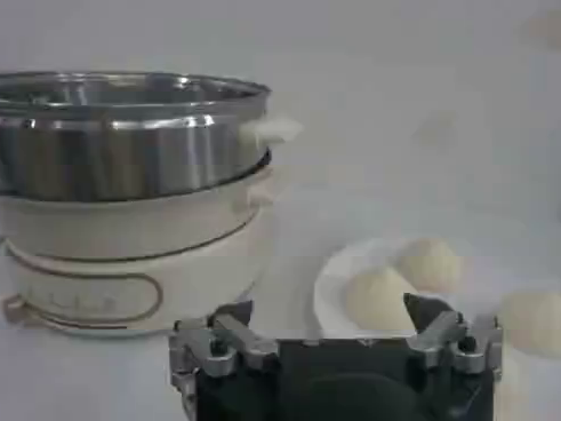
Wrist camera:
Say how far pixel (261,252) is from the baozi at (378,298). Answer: 14.2 cm
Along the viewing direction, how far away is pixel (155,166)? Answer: 30.4 cm
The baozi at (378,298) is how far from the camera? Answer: 40.5 cm
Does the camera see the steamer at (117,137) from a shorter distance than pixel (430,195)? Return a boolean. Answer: True
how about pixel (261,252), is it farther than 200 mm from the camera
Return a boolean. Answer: True
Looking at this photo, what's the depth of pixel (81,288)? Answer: 33.8 cm
